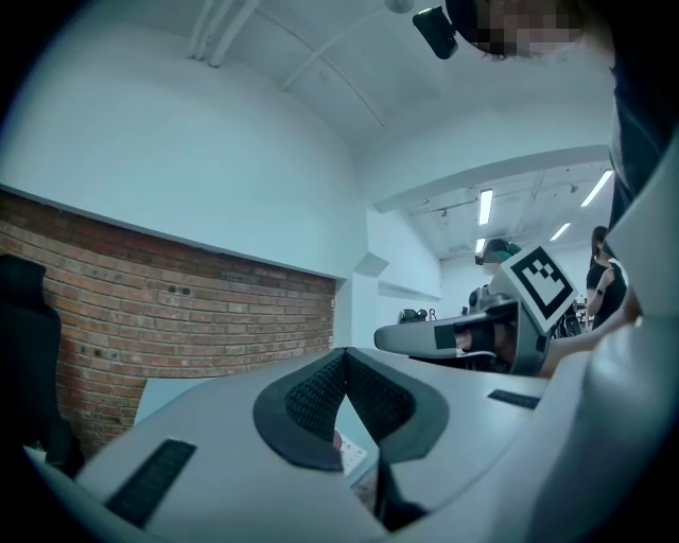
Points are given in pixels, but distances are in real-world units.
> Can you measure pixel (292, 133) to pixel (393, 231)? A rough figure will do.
1.81 m.
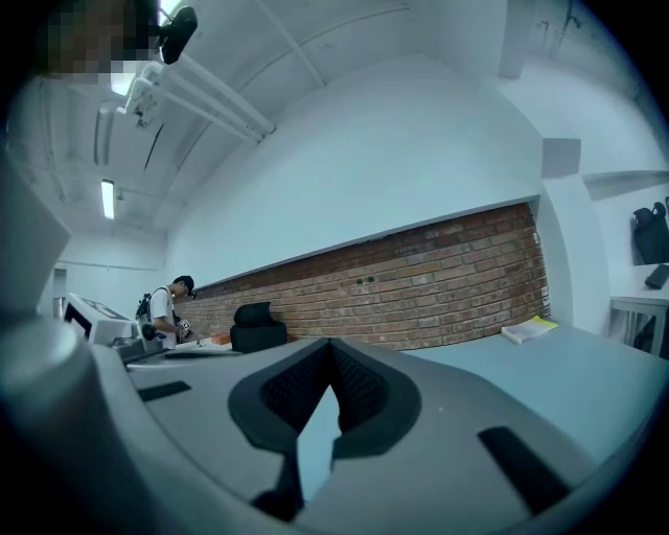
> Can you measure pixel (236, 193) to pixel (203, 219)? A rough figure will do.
0.88 m.
